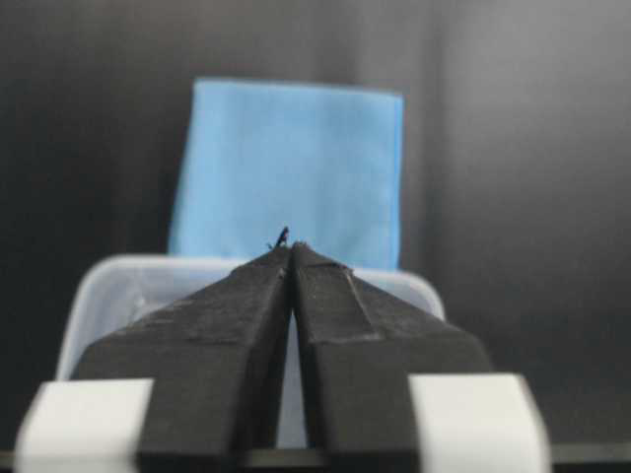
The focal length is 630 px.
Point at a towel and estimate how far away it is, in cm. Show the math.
Location: (291, 168)
Opposite edges: (183, 165), (399, 180)
Size in the image = √((399 - 183)² + (180 - 165)²) = 217 px
True size ≈ 14.6 cm
Depth = focal length × true size / size in the image = 630 × 14.6 / 217 = 42.4 cm
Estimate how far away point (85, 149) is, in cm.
42.7
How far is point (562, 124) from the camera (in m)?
0.442
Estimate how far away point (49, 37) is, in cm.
45.6
